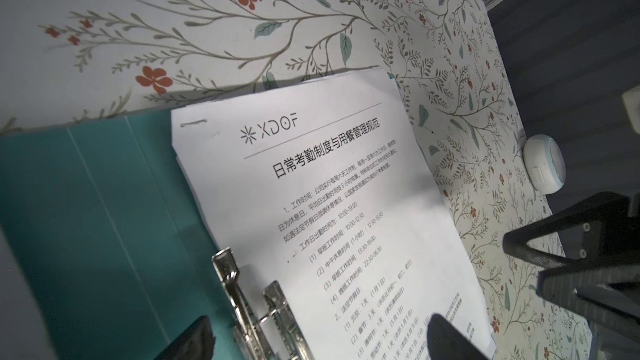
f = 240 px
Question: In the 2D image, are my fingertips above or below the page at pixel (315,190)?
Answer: below

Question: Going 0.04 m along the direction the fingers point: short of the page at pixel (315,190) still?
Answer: yes

